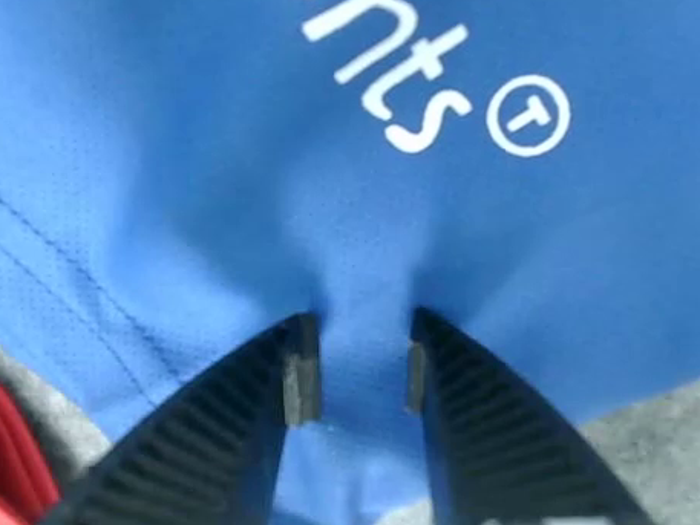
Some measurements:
Prompt: I want to know how far the point at x=342, y=369 is from the camera. Report lengths in cm. A rough figure will do.
Response: Approximately 13 centimetres.

Prompt: Quick sanity check: the point at x=135, y=11 more than 5 centimetres out from the camera?
Response: Yes.

Prompt: Quick one: depth of the point at x=235, y=291? Report lengths in cm. A rough figure will do.
Response: Approximately 12 centimetres.

Prompt: Is the point at x=677, y=339 more in the foreground than the point at x=71, y=51?
Response: No.

Prompt: Is the point at x=627, y=208 less than 16 centimetres out from the lens?
Response: Yes.

Prompt: How far is the point at x=328, y=267 from me, looking through this camera? Report lengths in cm. A rough figure will do.
Response: Approximately 12 centimetres.

Prompt: If you stretched a string from the point at x=328, y=267 straight to the point at x=677, y=339, how long would it be? Report lengths in cm. A rough figure will do.
Response: Approximately 7 centimetres.

Prompt: What's the 3D distance the point at x=342, y=369 to the point at x=627, y=208? Report lengths in cm. A rough figure will do.
Response: Approximately 6 centimetres.

